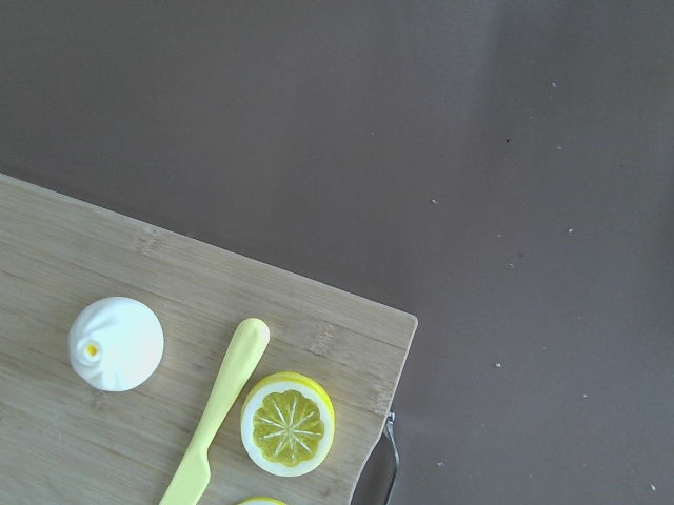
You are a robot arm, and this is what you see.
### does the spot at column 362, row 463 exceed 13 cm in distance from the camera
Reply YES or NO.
YES.

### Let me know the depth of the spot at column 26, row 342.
33.9 cm.

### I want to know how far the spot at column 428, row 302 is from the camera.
31.7 cm.

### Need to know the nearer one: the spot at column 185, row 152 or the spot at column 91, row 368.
The spot at column 91, row 368.

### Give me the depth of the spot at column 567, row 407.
30.5 cm.

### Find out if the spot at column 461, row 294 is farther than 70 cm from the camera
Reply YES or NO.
NO.

